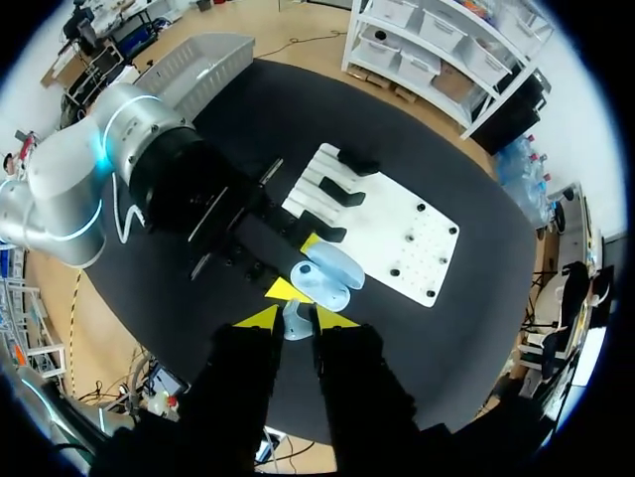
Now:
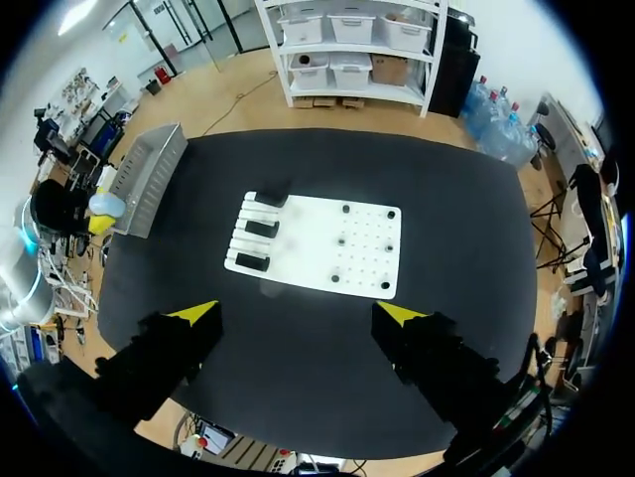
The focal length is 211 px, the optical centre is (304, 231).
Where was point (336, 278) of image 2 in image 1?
[396, 273]
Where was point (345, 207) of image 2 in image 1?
[421, 205]
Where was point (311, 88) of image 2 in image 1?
[371, 63]
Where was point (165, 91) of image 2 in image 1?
[214, 11]
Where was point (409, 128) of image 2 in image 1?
hidden
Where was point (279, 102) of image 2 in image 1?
[332, 62]
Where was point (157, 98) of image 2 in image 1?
[204, 15]
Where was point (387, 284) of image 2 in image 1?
[432, 293]
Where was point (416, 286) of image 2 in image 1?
[448, 302]
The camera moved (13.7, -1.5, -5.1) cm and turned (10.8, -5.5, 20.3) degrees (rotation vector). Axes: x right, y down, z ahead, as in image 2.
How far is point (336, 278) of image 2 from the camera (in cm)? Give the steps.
Same point in image 1: (396, 273)
Lens distortion: too large to triangulate
Depth by eye ≈ 31.8 cm
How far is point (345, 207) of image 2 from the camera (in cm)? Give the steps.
Same point in image 1: (421, 205)
Lens distortion: too large to triangulate
Depth by eye ≈ 34.9 cm
